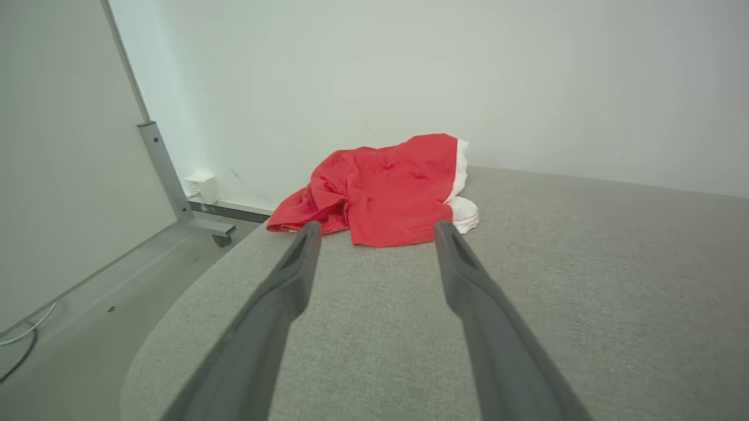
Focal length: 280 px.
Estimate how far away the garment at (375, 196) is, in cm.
37.8
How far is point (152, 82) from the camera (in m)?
0.73
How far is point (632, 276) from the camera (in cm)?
25.0
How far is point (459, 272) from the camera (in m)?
0.09
